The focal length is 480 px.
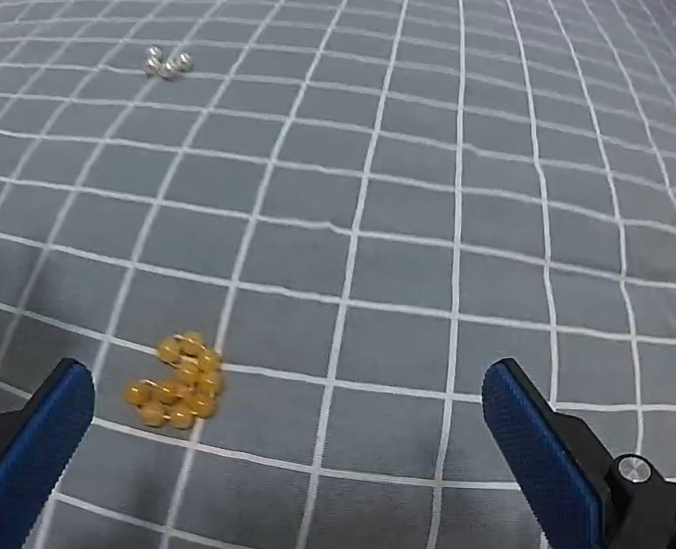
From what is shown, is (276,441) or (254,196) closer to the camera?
(276,441)

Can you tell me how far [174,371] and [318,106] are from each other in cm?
17.3

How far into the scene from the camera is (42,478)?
0.073m

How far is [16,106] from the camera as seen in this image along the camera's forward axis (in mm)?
262

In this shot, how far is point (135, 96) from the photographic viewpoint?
0.887 ft

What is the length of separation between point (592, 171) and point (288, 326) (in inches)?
8.06

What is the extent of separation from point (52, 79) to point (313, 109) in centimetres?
19.2

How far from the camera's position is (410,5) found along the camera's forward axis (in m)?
0.360

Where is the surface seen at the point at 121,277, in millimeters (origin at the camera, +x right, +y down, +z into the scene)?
(-99, 3, 206)

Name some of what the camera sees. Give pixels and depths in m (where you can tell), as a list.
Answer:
- amber bead bracelet (178, 384)
- grey checked bedsheet (397, 113): 0.276 m

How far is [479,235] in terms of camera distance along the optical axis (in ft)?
0.764

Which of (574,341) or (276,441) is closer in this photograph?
(276,441)

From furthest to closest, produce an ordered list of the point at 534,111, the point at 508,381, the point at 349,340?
the point at 534,111 > the point at 349,340 > the point at 508,381

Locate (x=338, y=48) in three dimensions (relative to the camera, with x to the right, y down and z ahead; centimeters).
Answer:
(0.3, -15.6, 31.0)

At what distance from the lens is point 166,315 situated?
7.88 inches

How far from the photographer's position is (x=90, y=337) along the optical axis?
19.1cm

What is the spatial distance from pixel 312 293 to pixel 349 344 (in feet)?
0.093

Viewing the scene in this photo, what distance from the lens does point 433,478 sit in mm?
177
